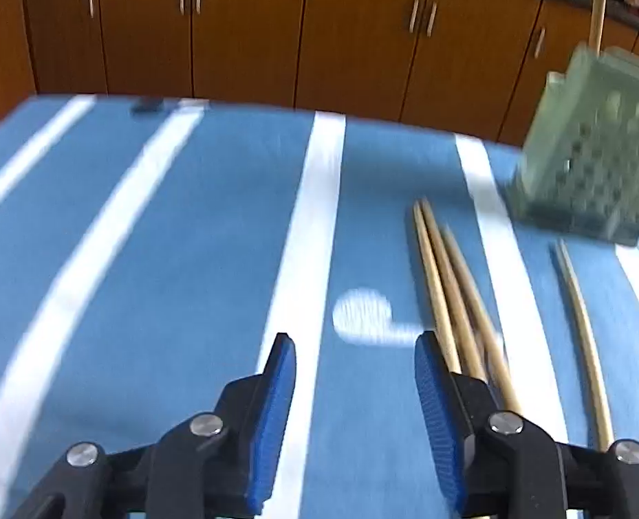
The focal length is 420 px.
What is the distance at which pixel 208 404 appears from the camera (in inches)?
7.14

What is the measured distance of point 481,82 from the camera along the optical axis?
4.184 ft

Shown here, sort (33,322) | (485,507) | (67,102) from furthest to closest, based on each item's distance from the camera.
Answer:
(67,102), (33,322), (485,507)

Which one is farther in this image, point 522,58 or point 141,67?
point 141,67

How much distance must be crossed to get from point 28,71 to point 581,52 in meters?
1.880

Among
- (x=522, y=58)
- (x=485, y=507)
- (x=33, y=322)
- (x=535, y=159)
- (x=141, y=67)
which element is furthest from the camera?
(x=141, y=67)

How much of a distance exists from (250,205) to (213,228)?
0.033 metres

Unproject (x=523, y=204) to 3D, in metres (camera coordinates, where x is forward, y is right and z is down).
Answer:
(0.290, 0.153, -0.041)

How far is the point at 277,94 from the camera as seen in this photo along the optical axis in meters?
1.392

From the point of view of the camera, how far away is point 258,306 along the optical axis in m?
0.223

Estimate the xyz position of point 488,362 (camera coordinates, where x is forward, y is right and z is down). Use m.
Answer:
(0.209, 0.090, 0.056)

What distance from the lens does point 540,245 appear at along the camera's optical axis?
0.923 feet

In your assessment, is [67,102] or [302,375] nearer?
[302,375]

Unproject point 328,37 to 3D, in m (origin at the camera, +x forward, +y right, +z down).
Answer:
(1.227, 0.017, -0.712)

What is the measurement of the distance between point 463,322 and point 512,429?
157 millimetres

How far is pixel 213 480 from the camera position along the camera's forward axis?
0.068m

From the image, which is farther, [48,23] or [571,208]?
[48,23]

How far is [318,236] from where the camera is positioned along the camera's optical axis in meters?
0.266

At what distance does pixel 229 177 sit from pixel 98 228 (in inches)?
3.99

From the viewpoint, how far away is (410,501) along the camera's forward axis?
0.156 metres

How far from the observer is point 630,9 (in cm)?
126.1

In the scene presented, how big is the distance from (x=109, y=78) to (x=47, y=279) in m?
1.494

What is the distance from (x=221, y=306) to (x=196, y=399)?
56mm
